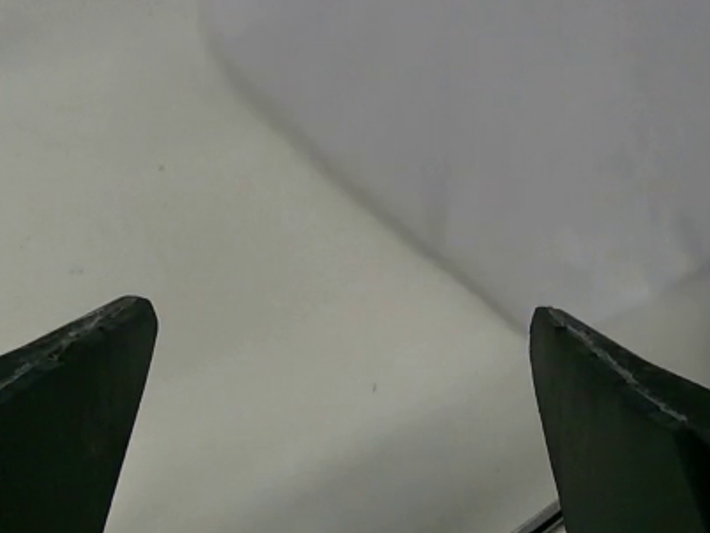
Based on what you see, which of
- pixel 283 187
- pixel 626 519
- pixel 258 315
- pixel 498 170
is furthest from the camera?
pixel 498 170

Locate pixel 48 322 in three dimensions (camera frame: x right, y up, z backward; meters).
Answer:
(-0.162, -0.029, -0.368)

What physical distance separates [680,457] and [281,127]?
15.68 inches

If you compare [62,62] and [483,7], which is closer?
[62,62]

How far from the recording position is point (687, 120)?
576 mm

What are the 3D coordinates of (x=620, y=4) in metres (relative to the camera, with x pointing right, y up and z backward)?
(0.235, 0.232, -0.599)

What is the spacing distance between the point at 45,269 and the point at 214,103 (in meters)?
0.147

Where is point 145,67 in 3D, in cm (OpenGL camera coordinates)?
(-13.2, 12.6, -43.5)

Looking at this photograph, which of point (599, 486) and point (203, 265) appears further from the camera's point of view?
point (203, 265)

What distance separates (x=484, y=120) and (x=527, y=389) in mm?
197

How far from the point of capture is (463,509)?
40.4cm

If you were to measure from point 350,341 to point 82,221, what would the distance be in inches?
6.62

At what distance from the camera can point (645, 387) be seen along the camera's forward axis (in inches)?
3.78

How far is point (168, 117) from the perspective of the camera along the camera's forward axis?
1.406 feet

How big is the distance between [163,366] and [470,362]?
18.5cm

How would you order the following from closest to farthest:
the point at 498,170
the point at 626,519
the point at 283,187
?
the point at 626,519
the point at 283,187
the point at 498,170

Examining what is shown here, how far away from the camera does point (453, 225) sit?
0.466m

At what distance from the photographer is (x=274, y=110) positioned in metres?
0.454

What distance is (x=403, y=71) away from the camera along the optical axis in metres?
0.498

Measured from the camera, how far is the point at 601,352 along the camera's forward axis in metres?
0.112

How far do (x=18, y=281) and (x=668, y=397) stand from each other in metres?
0.355

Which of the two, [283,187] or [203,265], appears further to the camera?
[283,187]

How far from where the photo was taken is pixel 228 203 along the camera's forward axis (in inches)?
16.60
